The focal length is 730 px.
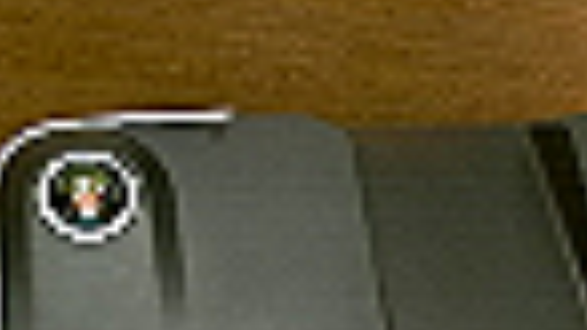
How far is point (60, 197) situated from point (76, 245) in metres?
0.030

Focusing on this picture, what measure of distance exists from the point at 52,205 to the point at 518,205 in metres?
0.343

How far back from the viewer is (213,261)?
1.540ft

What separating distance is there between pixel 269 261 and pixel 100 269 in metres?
0.099

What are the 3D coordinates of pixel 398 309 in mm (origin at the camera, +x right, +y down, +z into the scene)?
(74, 103, 509)

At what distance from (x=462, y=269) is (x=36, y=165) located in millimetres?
292

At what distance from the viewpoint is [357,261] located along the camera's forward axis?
48.5 cm

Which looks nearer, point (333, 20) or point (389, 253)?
point (389, 253)

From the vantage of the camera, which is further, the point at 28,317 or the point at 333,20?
the point at 333,20

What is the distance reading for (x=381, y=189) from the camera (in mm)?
560

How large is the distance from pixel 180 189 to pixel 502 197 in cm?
25.8

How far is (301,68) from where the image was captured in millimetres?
724

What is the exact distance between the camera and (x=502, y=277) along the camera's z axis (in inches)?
21.24

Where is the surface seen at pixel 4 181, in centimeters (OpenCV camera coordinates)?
(-16.2, 1.1, 46.0)

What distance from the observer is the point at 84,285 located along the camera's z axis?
448 mm

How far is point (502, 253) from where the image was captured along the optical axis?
0.550 meters

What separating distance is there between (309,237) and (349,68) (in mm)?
282

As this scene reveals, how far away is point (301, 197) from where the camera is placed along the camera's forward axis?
49.9 centimetres

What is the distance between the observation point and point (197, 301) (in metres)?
0.457

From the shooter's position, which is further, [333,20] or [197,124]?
[333,20]

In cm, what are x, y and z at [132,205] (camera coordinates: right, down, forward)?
(-9.4, 2.5, 46.4)
